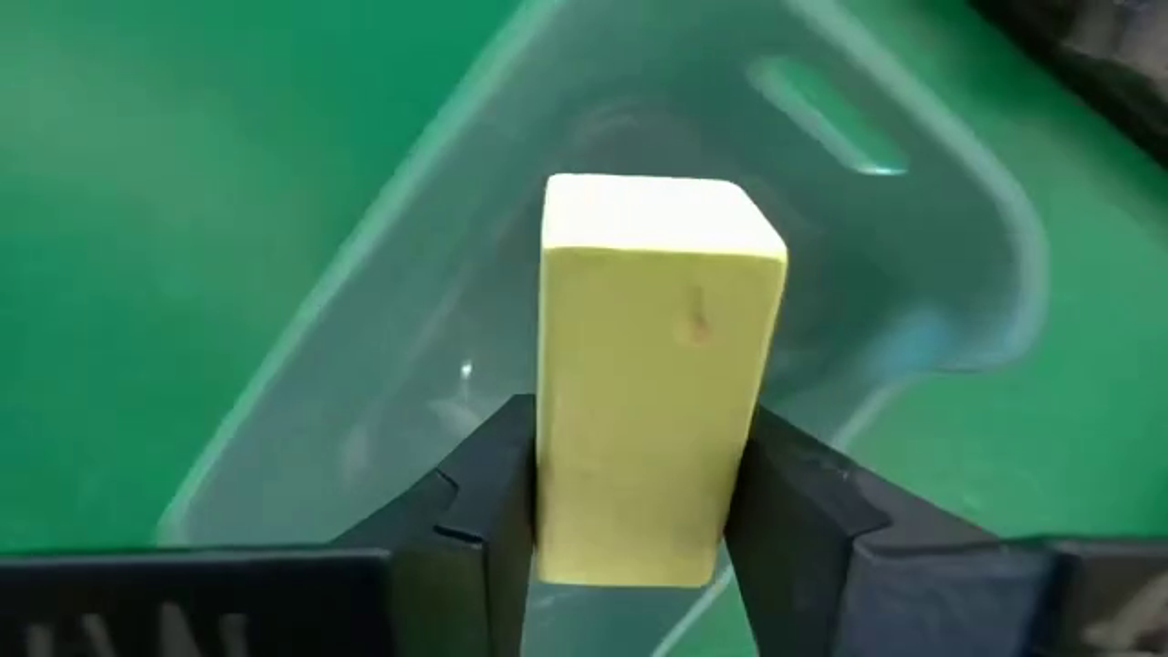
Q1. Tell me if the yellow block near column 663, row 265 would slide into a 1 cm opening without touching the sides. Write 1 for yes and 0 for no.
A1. 0

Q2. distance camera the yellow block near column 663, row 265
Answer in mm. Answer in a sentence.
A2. The camera sees the yellow block near column 663, row 265 at a depth of 73 mm.

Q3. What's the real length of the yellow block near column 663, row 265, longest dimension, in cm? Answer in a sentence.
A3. The length of the yellow block near column 663, row 265 is about 6.4 cm.

